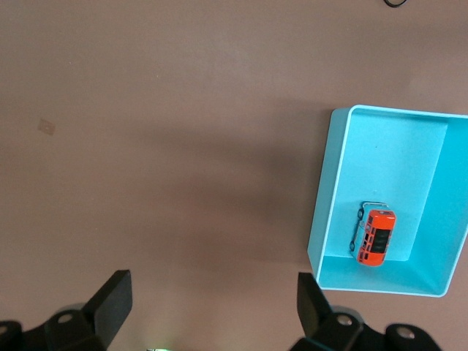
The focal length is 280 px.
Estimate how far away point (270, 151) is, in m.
0.535
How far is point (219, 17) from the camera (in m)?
0.476
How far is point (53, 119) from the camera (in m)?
0.513
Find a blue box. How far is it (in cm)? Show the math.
Position in the image: (402, 159)
Opposite edges: (382, 291), (400, 109)
Apparent size = sqrt((400 - 382)**2 + (291 - 109)**2) = 183 px
Actual size ~ 32.7 cm
Distance = focal length * actual size / apparent size = 280 * 32.7 / 183 = 50.0 cm
